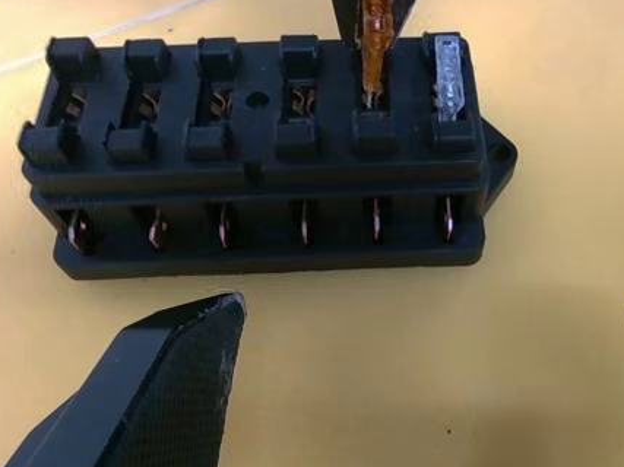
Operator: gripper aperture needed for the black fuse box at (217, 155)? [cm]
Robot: ~4.7 centimeters
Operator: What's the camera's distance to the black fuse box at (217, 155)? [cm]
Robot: ~10.4 centimeters
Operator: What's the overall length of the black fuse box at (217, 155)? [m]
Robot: ~0.098 meters
